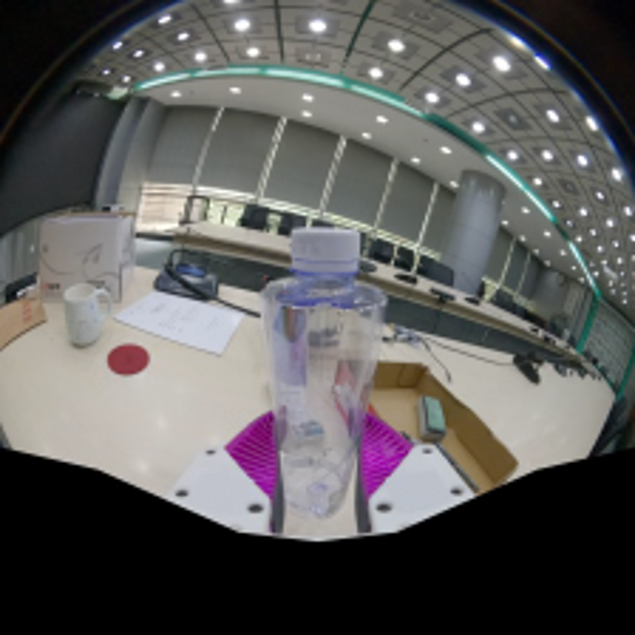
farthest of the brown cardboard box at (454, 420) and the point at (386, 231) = point at (386, 231)
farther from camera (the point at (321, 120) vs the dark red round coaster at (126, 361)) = point at (321, 120)
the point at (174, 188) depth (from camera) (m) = 4.0
